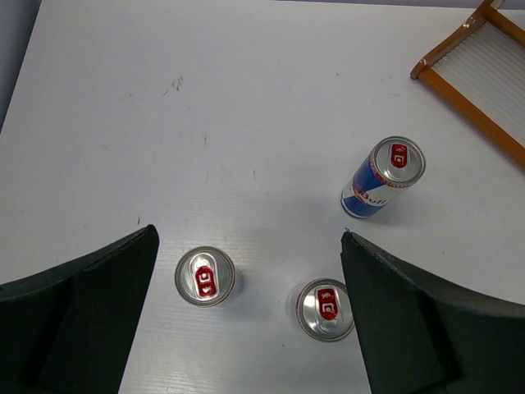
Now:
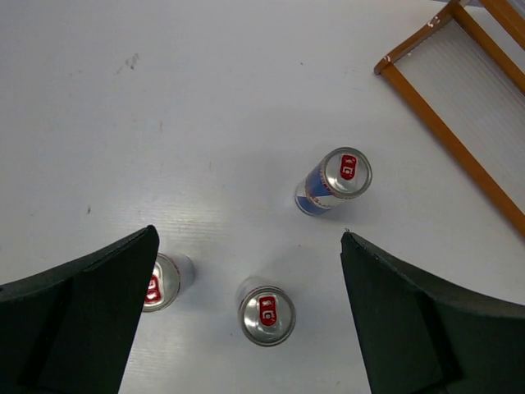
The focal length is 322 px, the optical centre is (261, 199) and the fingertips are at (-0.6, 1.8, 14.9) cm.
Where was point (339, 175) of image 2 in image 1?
[390, 164]
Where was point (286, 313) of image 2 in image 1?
[347, 306]
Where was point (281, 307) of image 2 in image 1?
[342, 299]
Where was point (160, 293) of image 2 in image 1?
[215, 286]
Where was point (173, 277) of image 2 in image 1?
[228, 271]
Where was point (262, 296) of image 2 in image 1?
[320, 288]
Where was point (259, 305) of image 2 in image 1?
[318, 300]
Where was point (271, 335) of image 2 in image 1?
[333, 331]
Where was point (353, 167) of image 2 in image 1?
[405, 155]
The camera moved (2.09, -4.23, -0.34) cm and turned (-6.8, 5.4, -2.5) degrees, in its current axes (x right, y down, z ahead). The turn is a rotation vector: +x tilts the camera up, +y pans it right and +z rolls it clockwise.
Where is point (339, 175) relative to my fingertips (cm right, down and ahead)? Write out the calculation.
In image 1: (390, 164)
Lens distortion: small
Without the rotation = (390, 164) rotated by (6.8, -5.4, 2.5) degrees = (360, 131)
Parallax in y = 131 - 175 = -44 px
Pixels from centre = 131 - 199 = -68 px
Depth = (focal length * move down - pixels from centre * move ahead) / parallax = (322 * (-4.23) - (-68) * (-0.34)) / (-44) = (-1362.06 - 23.12) / (-44) = -1385.18 / (-44) = 31.5 cm
Right of the camera = (x - centre x) * depth / focal length = (339 - 261) * 31.5 / 322 = 7.6 cm
Down from the camera = (y - centre y) * depth / focal length = (175 - 199) * 31.5 / 322 = -2.3 cm
From the fingertips = (right, down, depth) - fingertips = (7.6, -2.3, 31.5) - (-0.6, 1.8, 14.9) = (8.2, -4.1, 16.6) cm
Between the fingers? no
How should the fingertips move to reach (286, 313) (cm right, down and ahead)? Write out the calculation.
In image 1: (347, 306)
Lens distortion: small
Without the rotation = (347, 306) rotated by (6.8, -5.4, 2.5) degrees = (309, 266)
Parallax in y = 266 - 313 = -47 px
Pixels from centre = 266 - 199 = 67 px
Depth = (focal length * move down - pixels from centre * move ahead) / parallax = (322 * (-4.23) - 67 * (-0.34)) / (-47) = (-1362.06 - (-22.78)) / (-47) = -1339.28 / (-47) = 28.5 cm
Right of the camera = (x - centre x) * depth / focal length = (286 - 261) * 28.5 / 322 = 2.2 cm
Down from the camera = (y - centre y) * depth / focal length = (313 - 199) * 28.5 / 322 = 10.1 cm
From the fingertips = (right, down, depth) - fingertips = (2.2, 10.1, 28.5) - (-0.6, 1.8, 14.9) = (2.8, 8.3, 13.6) cm
Between the fingers? no
